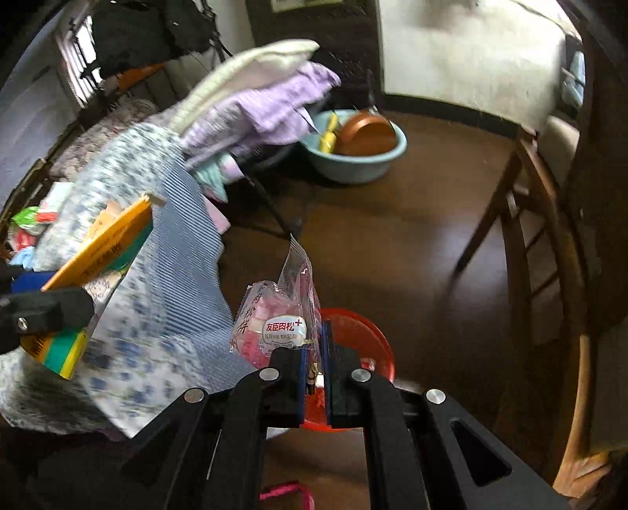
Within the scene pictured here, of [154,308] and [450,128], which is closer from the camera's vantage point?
[154,308]

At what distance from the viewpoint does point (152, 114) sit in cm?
112.6

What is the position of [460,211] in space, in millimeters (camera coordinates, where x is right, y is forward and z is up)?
(500, 710, 193)

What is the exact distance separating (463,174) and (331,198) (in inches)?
22.43

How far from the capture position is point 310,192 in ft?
2.78

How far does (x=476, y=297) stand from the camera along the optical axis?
1.826 feet

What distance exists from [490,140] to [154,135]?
1.48 m

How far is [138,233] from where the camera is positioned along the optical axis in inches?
3.63

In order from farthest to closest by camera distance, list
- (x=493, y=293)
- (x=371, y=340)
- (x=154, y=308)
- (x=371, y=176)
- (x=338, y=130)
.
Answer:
(x=371, y=176), (x=338, y=130), (x=493, y=293), (x=371, y=340), (x=154, y=308)

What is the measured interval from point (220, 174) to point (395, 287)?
52.3 centimetres

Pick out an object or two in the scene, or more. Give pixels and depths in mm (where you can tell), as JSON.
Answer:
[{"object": "red basin", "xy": [360, 337], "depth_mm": 418}, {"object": "clear snack wrapper", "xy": [281, 325]}, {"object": "wooden chair", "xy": [525, 220]}, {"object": "brown bowl", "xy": [367, 135], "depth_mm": 686}, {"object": "light blue basin", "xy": [360, 161], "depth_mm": 686}]

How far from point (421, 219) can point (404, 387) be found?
0.51 metres

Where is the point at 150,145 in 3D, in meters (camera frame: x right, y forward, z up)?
(-0.338, 0.365, 0.252)

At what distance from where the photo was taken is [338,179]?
806 millimetres

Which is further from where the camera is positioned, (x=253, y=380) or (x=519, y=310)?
(x=519, y=310)

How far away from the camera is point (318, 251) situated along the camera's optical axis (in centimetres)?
70.8

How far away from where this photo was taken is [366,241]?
0.70 meters

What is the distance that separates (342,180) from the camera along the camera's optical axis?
31.69 inches
